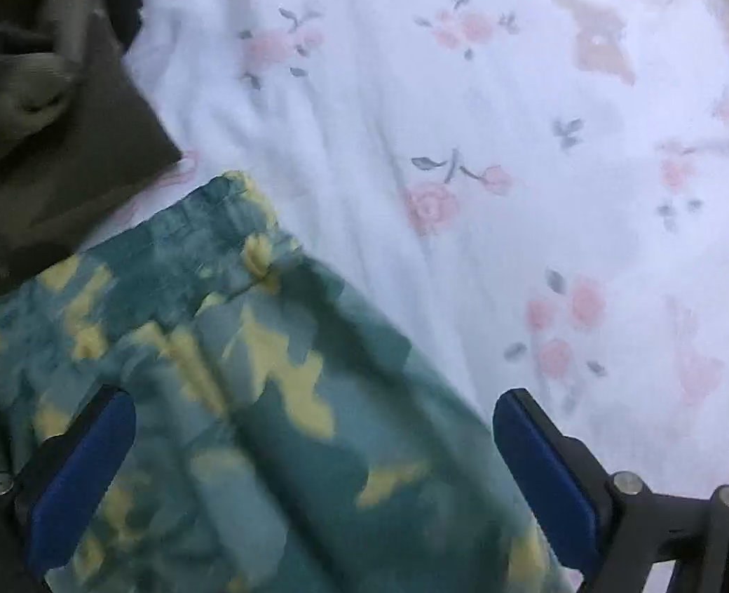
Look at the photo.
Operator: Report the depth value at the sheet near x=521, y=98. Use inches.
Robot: 6.5 inches
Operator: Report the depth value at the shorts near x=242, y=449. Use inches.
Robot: 5.0 inches
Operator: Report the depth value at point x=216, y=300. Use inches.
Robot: 5.3 inches
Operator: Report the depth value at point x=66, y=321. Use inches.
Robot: 5.1 inches
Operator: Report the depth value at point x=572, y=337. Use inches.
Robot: 6.1 inches
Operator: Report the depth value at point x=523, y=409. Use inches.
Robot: 3.9 inches
